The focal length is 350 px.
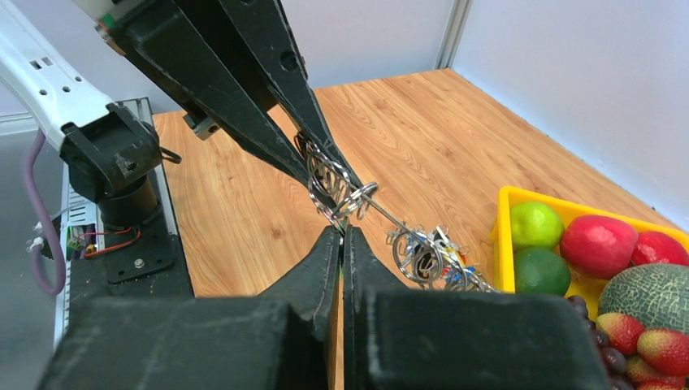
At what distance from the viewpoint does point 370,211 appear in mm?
512

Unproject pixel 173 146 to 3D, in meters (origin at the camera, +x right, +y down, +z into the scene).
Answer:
(-0.277, -0.077, 0.574)

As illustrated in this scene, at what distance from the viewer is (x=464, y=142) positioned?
66.4 centimetres

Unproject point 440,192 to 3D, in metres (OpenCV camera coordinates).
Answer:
(0.159, -0.001, 0.557)

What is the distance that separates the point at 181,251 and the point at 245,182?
0.142m

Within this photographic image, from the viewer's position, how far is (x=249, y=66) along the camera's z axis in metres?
0.156

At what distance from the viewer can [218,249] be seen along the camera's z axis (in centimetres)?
44.1

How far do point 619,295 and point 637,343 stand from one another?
0.204ft

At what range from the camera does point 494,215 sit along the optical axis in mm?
531

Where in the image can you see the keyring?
(337, 193)

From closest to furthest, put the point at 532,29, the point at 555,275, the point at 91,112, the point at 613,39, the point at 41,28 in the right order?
1. the point at 91,112
2. the point at 555,275
3. the point at 41,28
4. the point at 613,39
5. the point at 532,29

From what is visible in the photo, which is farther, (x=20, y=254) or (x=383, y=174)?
(x=383, y=174)

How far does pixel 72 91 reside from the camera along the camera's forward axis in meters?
0.343

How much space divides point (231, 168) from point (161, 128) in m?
0.167

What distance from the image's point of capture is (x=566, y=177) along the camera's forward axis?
0.618 meters

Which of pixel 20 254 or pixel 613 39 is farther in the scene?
pixel 613 39

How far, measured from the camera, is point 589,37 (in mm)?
619

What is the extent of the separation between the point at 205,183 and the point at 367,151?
272 millimetres
